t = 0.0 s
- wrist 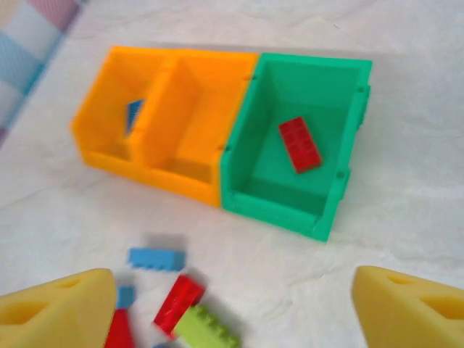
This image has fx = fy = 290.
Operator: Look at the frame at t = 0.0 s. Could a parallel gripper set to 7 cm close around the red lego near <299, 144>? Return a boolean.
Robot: true
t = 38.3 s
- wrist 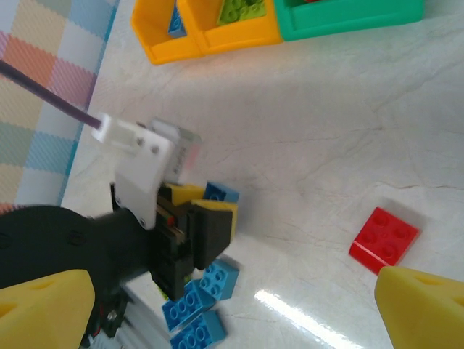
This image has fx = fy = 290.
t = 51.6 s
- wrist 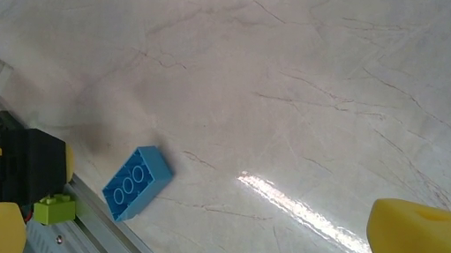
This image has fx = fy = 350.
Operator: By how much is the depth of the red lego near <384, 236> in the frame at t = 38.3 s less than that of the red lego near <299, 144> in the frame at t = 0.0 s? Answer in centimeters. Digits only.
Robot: 12.7
